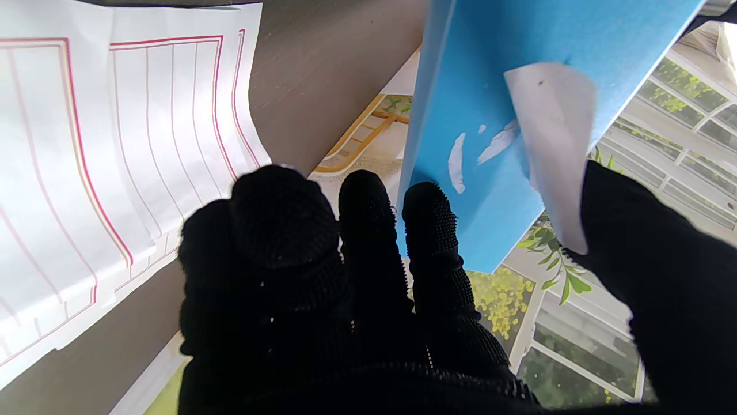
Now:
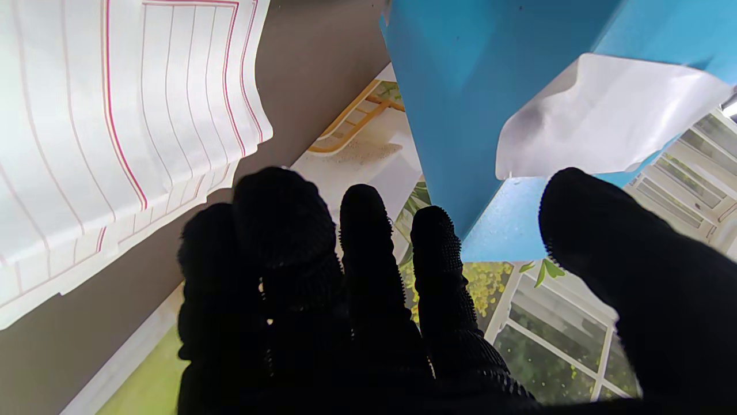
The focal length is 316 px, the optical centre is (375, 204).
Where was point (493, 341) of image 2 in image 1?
[516, 363]
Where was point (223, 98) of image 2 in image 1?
[214, 135]
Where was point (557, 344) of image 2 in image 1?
[588, 367]
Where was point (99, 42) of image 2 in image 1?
[63, 96]
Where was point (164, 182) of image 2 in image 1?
[152, 233]
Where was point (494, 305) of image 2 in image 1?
[517, 326]
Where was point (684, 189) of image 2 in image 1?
[714, 189]
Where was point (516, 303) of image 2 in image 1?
[541, 323]
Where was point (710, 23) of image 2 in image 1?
out of view
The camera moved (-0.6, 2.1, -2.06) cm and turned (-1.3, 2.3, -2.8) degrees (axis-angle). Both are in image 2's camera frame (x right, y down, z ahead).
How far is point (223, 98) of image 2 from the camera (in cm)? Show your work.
Same point in image 1: (214, 135)
Lens distortion: small
Without the rotation = (214, 135) rotated by (1.3, -2.3, 2.8) degrees = (201, 118)
Shift in x = 201 − 223 = -22 px
Pixels from centre = 201 − 375 = -174 px
Depth = (focal length × move right − pixels from centre × move ahead) ÷ shift = (316 × (-0.6) − (-174) × (-2.06)) ÷ (-22) = (-189.6 − 358.44) ÷ (-22) = -548.04 ÷ (-22) = 24.9 cm
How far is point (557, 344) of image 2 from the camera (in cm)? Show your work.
Same point in image 1: (588, 367)
Lens distortion: small
Without the rotation = (588, 367) rotated by (1.3, -2.3, 2.8) degrees = (560, 364)
Shift in y = 364 − 344 = 20 px
Pixels from centre = 364 − 204 = 160 px
Depth = (focal length × move down − pixels from centre × move ahead) ÷ shift = (316 × 2.1 − 160 × (-2.06)) ÷ 20 = (663.6 − (-329.6)) ÷ 20 = 993.2 ÷ 20 = 49.7 cm
